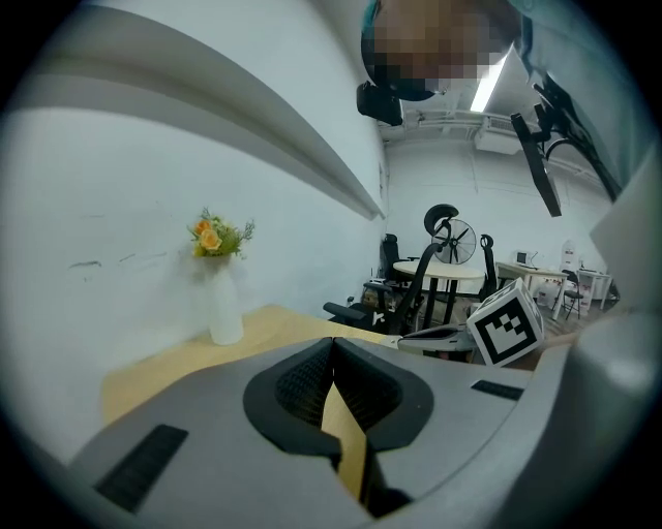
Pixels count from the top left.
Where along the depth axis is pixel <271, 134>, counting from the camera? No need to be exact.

~20 in

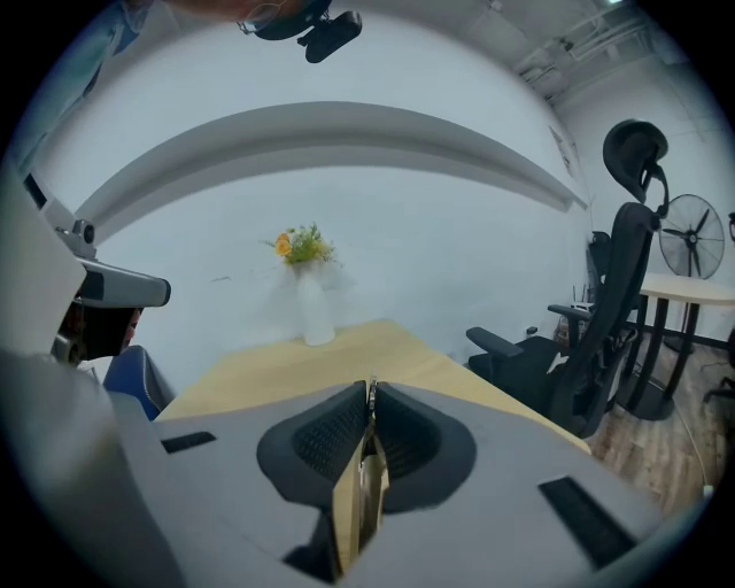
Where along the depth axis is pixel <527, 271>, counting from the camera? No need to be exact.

~34 in

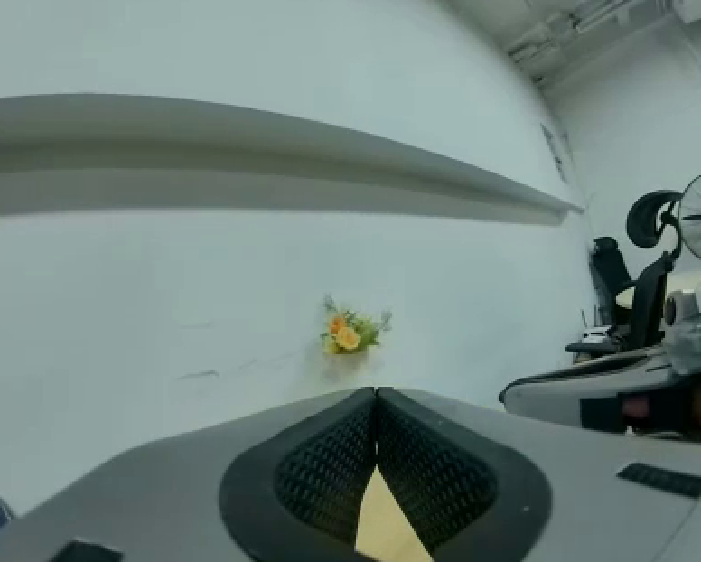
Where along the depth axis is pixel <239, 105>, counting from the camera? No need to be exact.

~18 in

